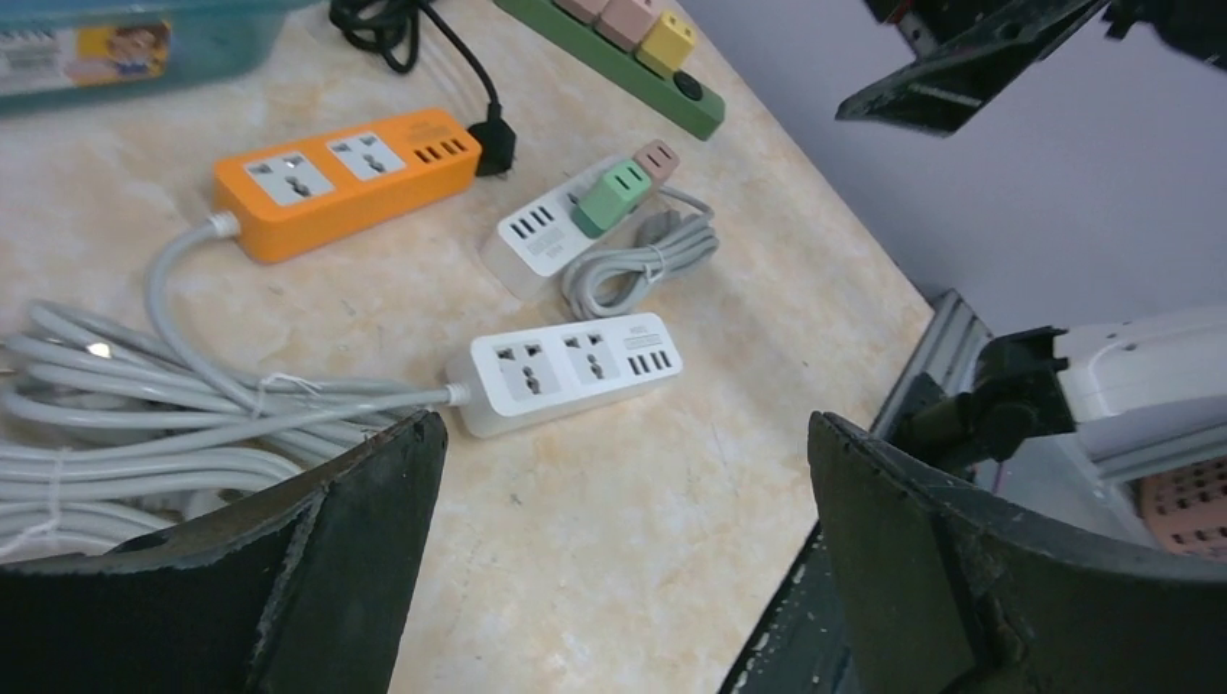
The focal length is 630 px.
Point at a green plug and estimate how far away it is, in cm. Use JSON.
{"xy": [606, 203], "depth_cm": 41.7}
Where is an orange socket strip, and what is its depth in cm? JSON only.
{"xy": [313, 188], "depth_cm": 33.6}
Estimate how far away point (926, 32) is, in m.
0.354
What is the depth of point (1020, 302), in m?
0.779
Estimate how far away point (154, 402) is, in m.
0.263
